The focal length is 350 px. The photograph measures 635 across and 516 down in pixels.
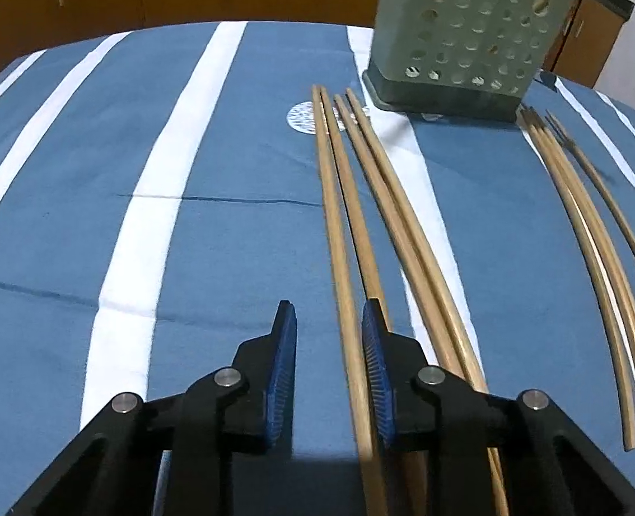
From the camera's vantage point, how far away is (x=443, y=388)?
0.07m

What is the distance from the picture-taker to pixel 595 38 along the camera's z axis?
41.79 inches

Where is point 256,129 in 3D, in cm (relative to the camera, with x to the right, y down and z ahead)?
(-3.8, -7.8, 19.8)

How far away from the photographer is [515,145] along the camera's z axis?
221 millimetres

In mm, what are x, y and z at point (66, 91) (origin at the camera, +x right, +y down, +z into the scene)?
(-220, -136, 213)

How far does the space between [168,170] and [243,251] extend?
2.76 inches

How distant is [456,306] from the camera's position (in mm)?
139

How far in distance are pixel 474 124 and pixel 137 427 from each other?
0.881 feet

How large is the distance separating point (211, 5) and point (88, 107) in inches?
49.07

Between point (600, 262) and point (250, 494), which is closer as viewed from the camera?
point (250, 494)

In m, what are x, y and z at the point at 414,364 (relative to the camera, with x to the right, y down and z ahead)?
(0.025, 0.028, 0.086)

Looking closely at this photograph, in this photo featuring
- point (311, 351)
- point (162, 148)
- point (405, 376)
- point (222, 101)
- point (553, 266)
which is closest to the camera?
point (405, 376)

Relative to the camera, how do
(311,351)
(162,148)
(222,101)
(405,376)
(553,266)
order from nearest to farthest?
1. (405,376)
2. (311,351)
3. (553,266)
4. (162,148)
5. (222,101)

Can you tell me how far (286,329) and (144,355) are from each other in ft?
0.20

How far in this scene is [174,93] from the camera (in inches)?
8.45

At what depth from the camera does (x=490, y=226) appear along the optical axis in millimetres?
173

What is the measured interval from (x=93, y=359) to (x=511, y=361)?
0.578ft

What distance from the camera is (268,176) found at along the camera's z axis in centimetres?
17.7

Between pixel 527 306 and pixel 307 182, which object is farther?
pixel 307 182

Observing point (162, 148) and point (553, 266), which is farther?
point (162, 148)

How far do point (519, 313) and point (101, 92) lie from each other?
0.32 m

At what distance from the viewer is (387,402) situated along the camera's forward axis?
74mm

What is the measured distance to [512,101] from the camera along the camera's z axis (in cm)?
22.6
